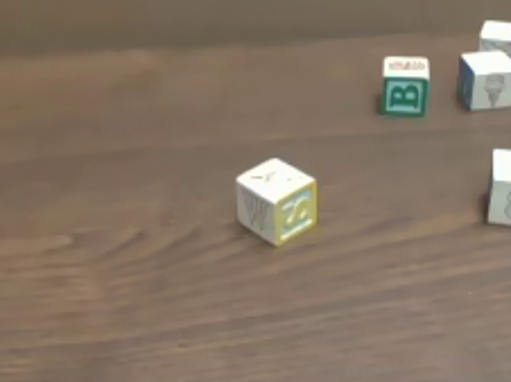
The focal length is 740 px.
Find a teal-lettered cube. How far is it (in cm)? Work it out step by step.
Location: (403, 68)
Edge pixels: (404, 57), (404, 116)
Span in the image = 116 - 57 = 59 px
Physical span ≈ 3.9 cm
Distance from the camera = focal length × physical span / span in the image = 740 × 3.9 / 59 = 48.9 cm
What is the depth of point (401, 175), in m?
0.434
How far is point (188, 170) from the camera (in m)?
0.451
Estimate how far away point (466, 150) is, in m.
0.456
